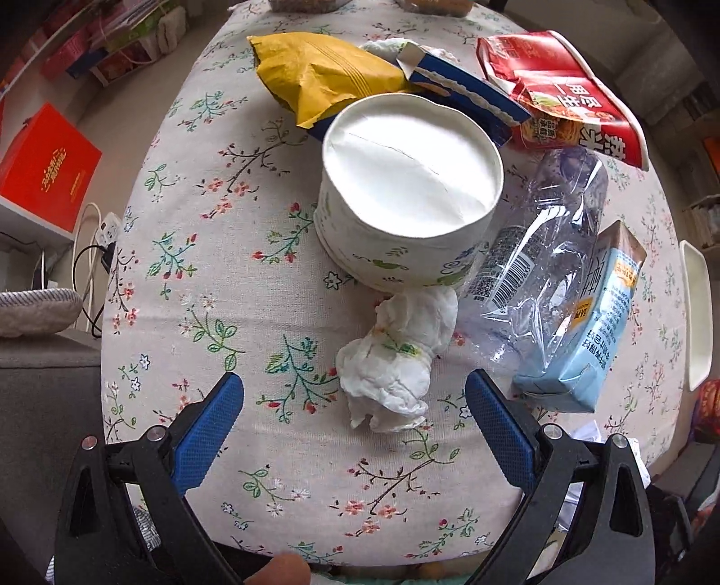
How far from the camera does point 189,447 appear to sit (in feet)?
0.21

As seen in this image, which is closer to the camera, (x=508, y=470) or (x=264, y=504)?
(x=508, y=470)

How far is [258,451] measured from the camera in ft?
0.41

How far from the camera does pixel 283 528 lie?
0.12m

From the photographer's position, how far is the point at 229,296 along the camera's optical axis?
0.14 meters

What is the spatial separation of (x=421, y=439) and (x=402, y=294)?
0.267 ft

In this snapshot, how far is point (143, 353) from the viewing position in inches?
5.02

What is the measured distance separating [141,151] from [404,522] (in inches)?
12.78

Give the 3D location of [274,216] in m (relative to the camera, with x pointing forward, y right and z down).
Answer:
(0.150, -0.046, -0.047)

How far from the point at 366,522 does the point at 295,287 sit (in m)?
0.14

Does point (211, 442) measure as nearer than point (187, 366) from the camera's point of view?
Yes

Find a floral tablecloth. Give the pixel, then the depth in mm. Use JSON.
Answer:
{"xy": [216, 270], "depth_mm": 141}

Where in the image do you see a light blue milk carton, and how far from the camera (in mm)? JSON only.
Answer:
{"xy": [585, 329], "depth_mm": 101}

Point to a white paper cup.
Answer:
[405,189]

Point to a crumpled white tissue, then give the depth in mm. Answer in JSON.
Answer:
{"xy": [392, 360], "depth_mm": 115}

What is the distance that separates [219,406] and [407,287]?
90mm

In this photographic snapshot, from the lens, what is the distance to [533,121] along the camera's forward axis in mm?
117

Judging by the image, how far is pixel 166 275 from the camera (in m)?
0.14

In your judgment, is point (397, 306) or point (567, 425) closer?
point (397, 306)

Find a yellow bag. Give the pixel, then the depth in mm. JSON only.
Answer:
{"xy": [315, 77], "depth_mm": 114}

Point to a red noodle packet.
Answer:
[563,95]

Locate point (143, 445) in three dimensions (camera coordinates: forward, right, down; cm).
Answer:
(5.5, -6.2, 4.3)

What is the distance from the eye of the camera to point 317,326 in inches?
5.53
